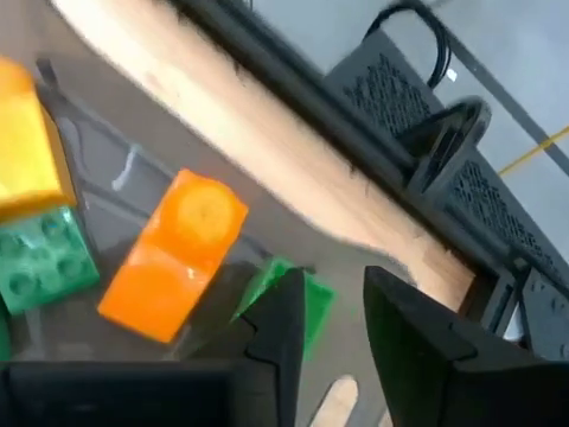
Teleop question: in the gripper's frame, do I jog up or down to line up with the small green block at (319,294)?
It's down.

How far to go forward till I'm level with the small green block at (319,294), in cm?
Close to 4.4 centimeters.

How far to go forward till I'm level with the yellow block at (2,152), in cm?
Close to 3.5 centimeters.

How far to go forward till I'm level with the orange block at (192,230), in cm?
Close to 2.5 centimeters.

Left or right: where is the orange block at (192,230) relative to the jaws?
Left, I think.

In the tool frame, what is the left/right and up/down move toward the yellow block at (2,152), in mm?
The gripper should go 113 millimeters left and 30 millimeters up.

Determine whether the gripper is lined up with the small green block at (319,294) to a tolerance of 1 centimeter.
no

